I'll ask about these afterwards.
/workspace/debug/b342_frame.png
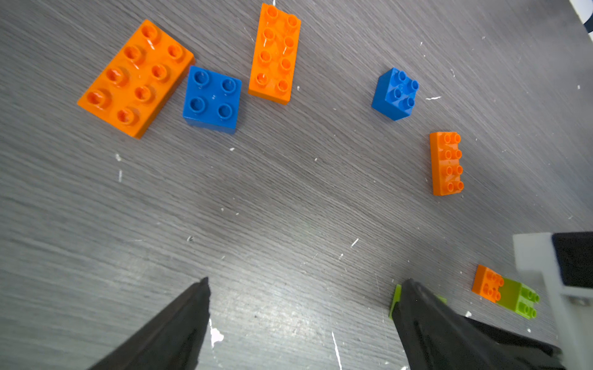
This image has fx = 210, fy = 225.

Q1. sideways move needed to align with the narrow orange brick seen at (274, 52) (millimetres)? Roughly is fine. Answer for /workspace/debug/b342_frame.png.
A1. left: 20

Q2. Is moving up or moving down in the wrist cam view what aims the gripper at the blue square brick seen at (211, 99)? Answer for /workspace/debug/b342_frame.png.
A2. up

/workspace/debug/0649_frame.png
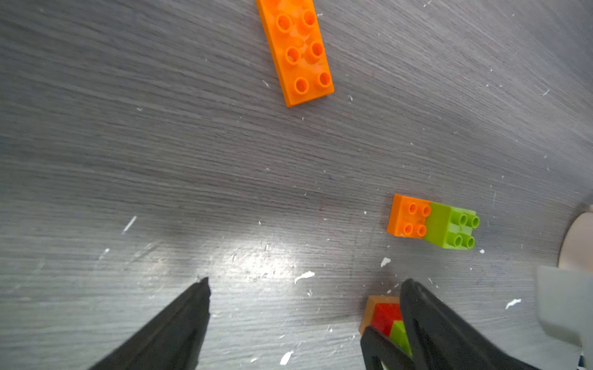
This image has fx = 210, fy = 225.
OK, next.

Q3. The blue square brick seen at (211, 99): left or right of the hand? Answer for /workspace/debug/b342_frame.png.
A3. left

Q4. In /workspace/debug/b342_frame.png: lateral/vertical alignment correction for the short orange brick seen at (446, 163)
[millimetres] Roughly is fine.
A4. right: 154; up: 2

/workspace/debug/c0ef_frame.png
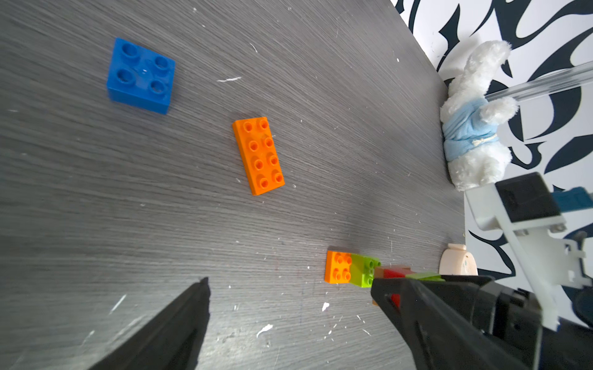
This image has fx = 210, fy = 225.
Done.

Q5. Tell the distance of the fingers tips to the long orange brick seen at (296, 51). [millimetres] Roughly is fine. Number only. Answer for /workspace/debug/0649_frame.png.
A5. 121

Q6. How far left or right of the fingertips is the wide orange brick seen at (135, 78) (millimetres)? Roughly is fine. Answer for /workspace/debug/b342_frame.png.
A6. left: 101

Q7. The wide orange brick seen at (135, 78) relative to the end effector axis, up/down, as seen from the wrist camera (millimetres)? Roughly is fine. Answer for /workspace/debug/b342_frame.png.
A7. up: 82

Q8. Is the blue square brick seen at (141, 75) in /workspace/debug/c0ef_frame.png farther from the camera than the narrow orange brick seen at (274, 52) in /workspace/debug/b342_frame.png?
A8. No.

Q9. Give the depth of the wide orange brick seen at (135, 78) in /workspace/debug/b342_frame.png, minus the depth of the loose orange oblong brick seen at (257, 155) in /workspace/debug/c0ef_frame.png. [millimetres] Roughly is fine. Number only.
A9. -62

